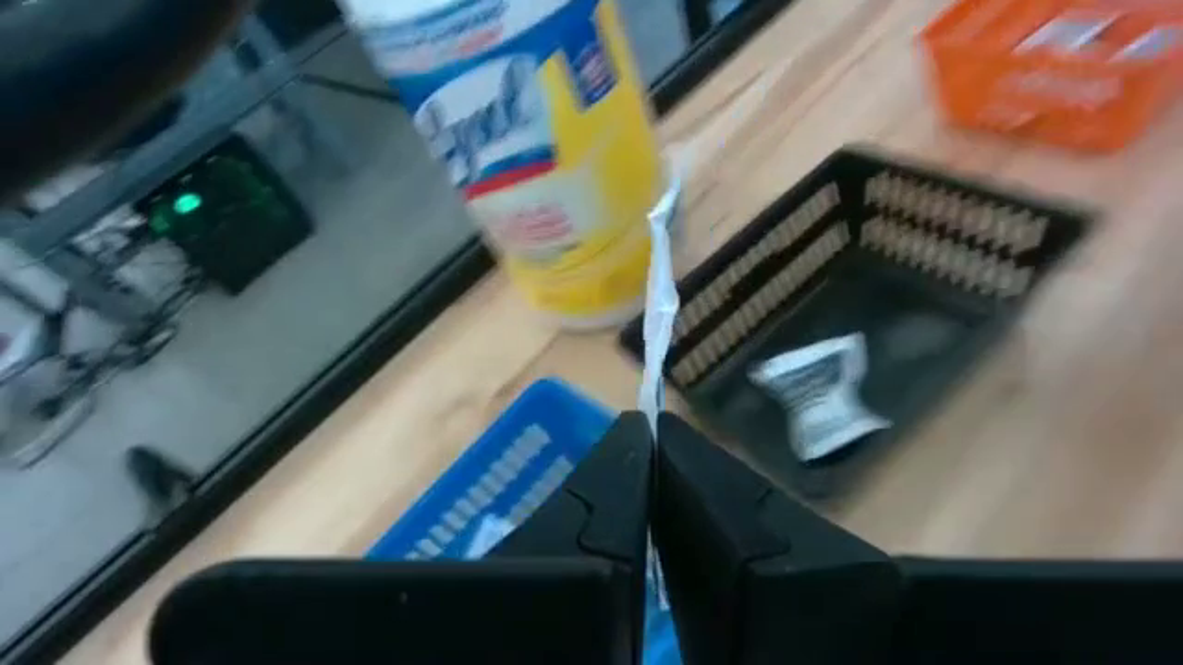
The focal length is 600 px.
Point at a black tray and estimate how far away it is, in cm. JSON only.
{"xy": [864, 257], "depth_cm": 31.3}
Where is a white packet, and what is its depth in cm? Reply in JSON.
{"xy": [810, 377], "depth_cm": 27.4}
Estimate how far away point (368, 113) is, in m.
3.058
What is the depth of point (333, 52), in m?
2.858
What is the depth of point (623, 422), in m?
0.101
